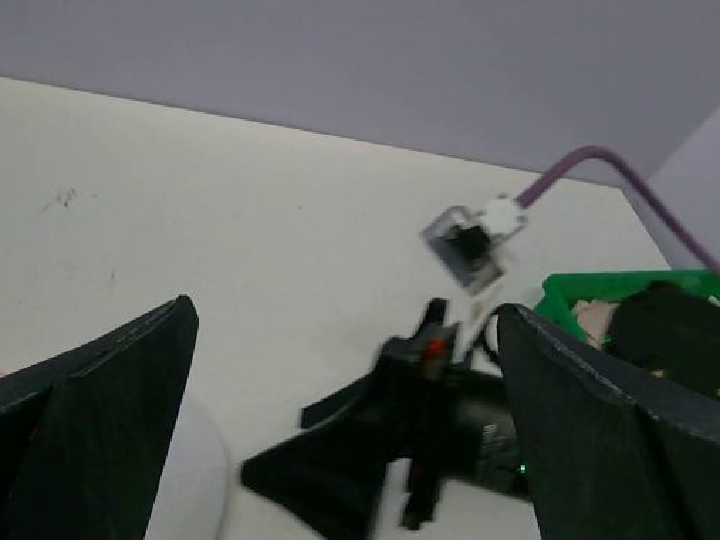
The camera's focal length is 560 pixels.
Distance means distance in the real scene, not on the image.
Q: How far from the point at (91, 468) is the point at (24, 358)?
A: Around 41.6 centimeters.
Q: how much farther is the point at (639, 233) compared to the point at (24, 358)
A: Around 45.2 centimeters.
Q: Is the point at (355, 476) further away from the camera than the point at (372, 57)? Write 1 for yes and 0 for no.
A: 0
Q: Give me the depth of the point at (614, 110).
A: Around 81.9 centimeters.
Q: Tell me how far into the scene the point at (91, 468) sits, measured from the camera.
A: Around 9.8 centimeters.
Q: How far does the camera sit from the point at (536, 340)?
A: Around 12.0 centimeters.
